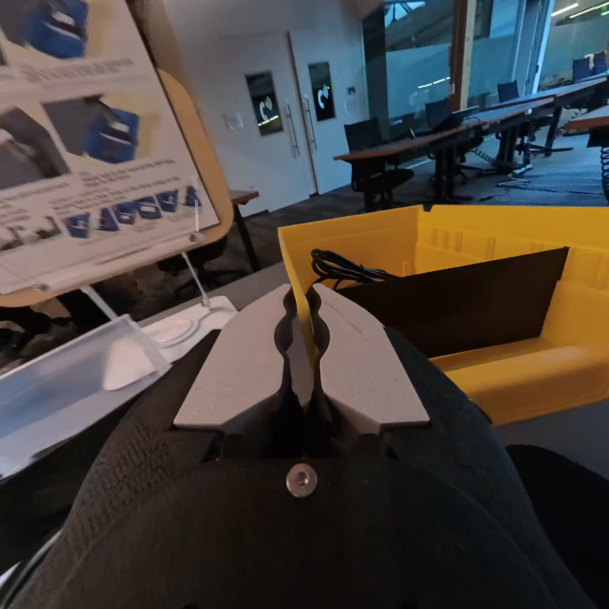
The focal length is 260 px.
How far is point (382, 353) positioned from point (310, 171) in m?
5.355

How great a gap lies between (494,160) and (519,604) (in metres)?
4.350

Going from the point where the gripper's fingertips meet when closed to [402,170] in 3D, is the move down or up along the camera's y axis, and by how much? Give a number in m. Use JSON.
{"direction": "up", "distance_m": 1.379}

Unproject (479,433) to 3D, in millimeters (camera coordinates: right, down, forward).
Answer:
(42, 31, 61)

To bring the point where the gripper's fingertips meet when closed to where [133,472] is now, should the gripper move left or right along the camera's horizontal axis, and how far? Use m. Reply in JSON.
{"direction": "left", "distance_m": 0.036}

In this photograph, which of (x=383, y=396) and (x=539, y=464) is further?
(x=539, y=464)

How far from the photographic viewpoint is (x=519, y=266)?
18.2 centimetres

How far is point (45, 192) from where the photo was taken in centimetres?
31.5

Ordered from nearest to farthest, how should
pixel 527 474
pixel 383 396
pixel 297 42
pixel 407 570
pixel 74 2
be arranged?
1. pixel 407 570
2. pixel 383 396
3. pixel 527 474
4. pixel 74 2
5. pixel 297 42

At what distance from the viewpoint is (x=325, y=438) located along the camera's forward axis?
211mm

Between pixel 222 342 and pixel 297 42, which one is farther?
pixel 297 42

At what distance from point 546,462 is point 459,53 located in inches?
193.01

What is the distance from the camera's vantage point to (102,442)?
0.229 metres

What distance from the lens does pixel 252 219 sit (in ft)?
14.704

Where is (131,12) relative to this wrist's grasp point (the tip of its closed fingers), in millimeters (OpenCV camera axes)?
(-213, -352, 173)

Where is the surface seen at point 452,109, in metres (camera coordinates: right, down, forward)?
(2.085, -2.742, 3.601)

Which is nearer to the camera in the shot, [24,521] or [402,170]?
[24,521]

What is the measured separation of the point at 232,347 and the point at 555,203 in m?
3.227

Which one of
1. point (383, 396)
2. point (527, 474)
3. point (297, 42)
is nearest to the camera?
point (383, 396)

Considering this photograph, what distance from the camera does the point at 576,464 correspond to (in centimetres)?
17.3

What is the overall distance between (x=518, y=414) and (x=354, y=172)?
3028mm

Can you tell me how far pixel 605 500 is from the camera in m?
0.156

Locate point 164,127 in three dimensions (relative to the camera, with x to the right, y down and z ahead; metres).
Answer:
(-0.193, -0.243, 0.352)

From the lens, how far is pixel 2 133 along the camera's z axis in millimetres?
294

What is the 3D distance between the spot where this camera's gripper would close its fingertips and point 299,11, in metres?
5.717

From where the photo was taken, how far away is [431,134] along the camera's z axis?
2.195m

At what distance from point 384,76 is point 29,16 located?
565.8 cm
